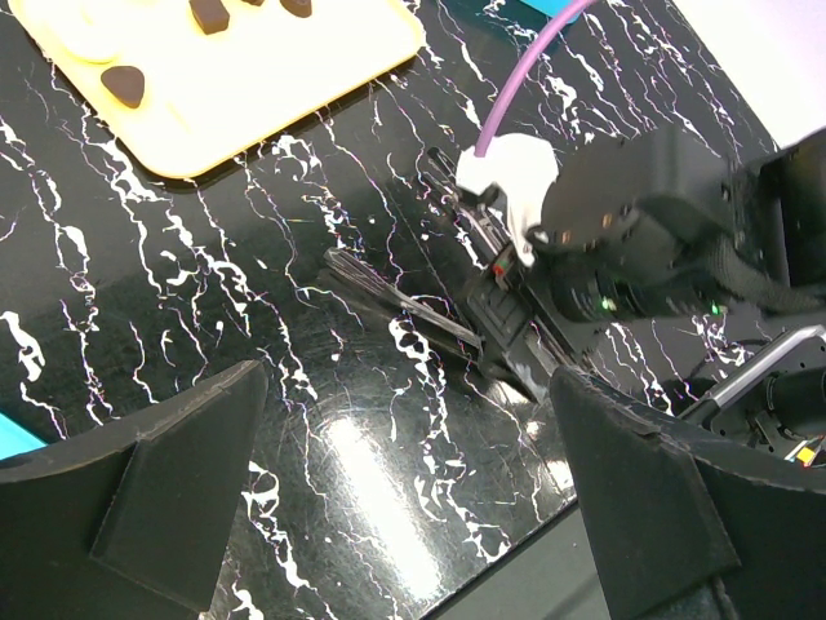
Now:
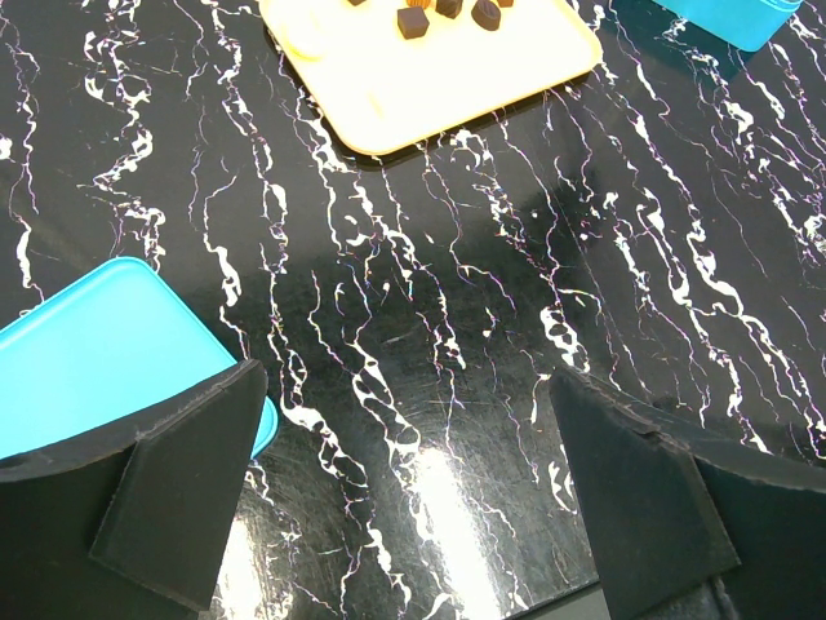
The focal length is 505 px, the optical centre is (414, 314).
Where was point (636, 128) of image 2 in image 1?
[467, 114]
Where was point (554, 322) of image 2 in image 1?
[404, 332]
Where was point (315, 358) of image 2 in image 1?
hidden
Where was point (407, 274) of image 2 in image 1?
[241, 308]
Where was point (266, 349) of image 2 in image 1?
[87, 422]
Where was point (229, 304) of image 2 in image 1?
[31, 378]
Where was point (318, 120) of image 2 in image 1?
[112, 142]
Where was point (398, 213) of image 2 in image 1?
[222, 240]
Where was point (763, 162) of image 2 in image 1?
[588, 136]
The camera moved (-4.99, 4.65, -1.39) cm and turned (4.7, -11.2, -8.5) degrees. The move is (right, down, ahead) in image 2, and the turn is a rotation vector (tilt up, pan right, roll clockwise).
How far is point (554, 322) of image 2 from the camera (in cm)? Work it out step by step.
Match in image 1: (404, 332)
Lens distortion: small
Without the rotation = (404, 332) rotated by (-4.7, 11.2, 8.5) degrees = (498, 380)
Parallax in y = 380 - 322 = 58 px
Pixels from centre = 380 - 314 = 66 px
Depth = (focal length * move down - pixels from centre * move ahead) / parallax = (505 * 4.65 - 66 * (-1.39)) / 58 = (2348.25 - (-91.74)) / 58 = 2439.99 / 58 = 42.1 cm
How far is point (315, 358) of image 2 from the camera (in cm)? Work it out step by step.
Match in image 1: hidden, so can't triangulate
Depth by eye ~ 38.4 cm
